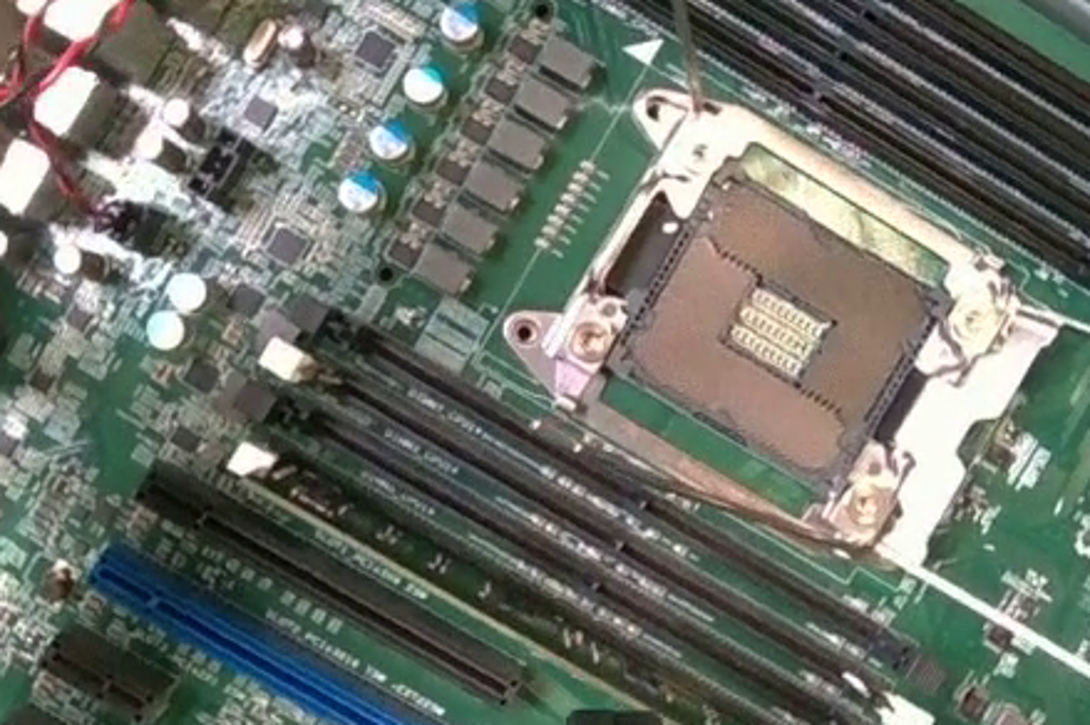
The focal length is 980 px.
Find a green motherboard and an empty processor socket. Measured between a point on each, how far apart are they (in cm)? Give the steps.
Green motherboard: at (373, 239), depth ≈ 21.2 cm
Empty processor socket: at (780, 324), depth ≈ 21.6 cm
Difference across the image ≈ 9.1 cm
Depth difference = 21.6 - 21.2 = 0.4 cm
Total distance = √(difference across the image² + depth difference²) = √(9.1² + 0.4²) = 9.1 cm
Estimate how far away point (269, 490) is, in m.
0.21
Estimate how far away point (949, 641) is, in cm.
21.9
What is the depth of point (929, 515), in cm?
20.3
